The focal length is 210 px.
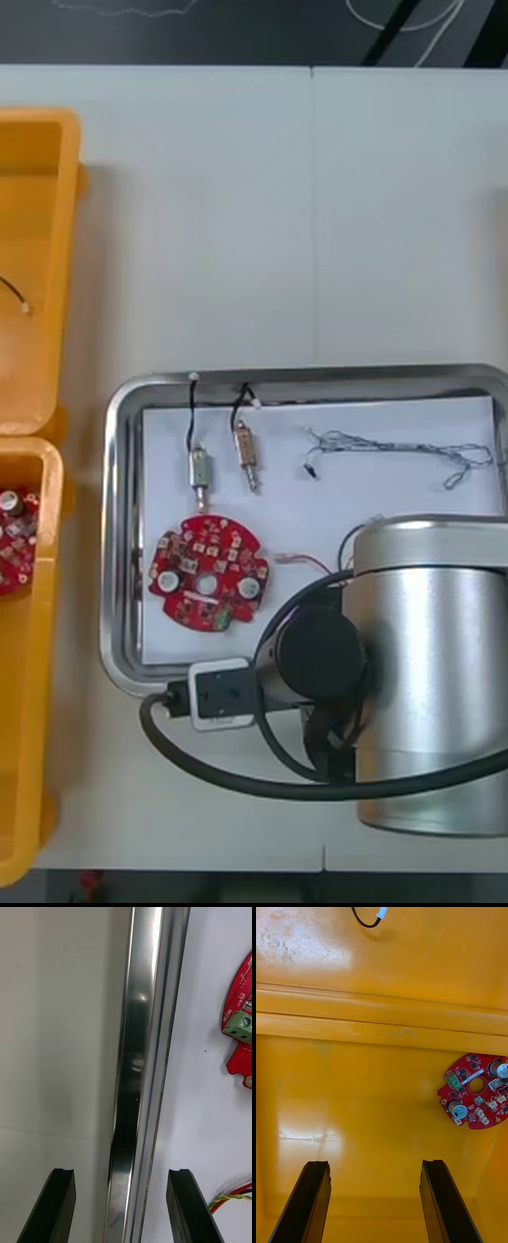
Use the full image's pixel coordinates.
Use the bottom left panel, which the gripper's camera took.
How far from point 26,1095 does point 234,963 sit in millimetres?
126

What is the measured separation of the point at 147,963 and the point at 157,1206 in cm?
14.0

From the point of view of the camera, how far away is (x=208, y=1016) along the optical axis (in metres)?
0.100

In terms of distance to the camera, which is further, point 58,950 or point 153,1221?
point 153,1221

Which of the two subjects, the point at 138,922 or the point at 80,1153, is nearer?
the point at 138,922

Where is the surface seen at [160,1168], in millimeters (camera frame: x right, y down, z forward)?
(24, 57, 126)

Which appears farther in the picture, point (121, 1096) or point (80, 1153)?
point (80, 1153)

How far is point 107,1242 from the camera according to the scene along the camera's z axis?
0.105 m

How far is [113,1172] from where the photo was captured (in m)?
0.093

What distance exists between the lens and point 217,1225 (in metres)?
0.136

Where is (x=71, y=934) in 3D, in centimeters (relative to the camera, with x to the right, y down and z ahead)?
(-2.3, -6.4, 9.5)

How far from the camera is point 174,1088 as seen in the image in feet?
0.363

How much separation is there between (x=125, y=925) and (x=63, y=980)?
0.038m

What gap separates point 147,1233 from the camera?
0.141 meters

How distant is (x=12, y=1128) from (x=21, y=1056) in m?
0.047

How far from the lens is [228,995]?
0.311 ft

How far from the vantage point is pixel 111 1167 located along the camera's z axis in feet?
0.304
